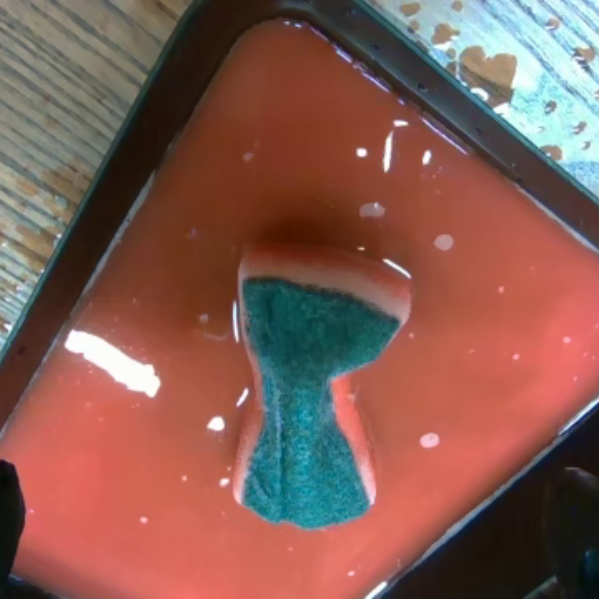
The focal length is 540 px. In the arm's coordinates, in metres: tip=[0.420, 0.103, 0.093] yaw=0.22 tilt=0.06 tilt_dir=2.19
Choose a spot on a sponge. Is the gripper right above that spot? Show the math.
Sponge: at (325, 300)
Spot straight below the gripper: (287, 327)
Error right in the picture ~ 0.011 m
Error up in the picture ~ 0.009 m
Picture right, in the arm's axes = (cos(yaw), sin(yaw)) = (cos(0.22), sin(0.22)) = (0.976, 0.218)
Picture up, in the arm's axes = (-sin(yaw), cos(yaw)) = (-0.218, 0.976)
Move = error right * picture right + error up * picture up = 0.011 * (0.976, 0.218) + 0.009 * (-0.218, 0.976) = (0.009, 0.011) m
Goal = tip + move = (0.420, 0.103) + (0.009, 0.011) = (0.429, 0.114) m
Length of the move = sqrt(0.009**2 + 0.011**2) = 0.014 m
Lined up (within 0.02 m)? 0.014 < 0.02, so yes
